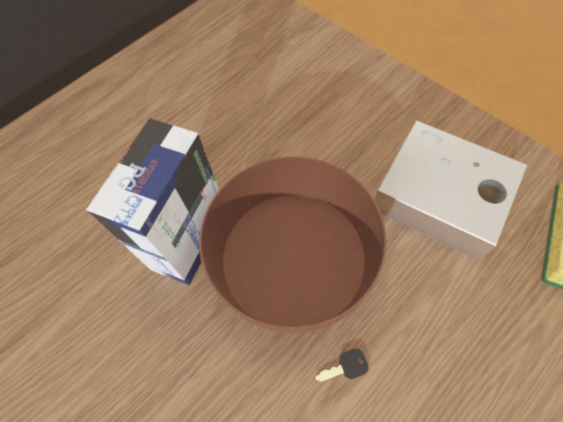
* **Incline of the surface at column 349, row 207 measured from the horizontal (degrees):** 77
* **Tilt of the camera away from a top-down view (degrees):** 27
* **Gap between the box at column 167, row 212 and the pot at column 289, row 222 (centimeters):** 0.4
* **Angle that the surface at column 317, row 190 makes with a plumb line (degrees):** 14
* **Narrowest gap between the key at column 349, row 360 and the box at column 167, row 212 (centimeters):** 11.6
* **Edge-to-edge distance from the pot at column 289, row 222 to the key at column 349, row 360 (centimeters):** 2.2
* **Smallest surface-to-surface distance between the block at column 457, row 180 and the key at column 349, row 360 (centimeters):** 10.7
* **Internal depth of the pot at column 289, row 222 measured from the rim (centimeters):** 4.6
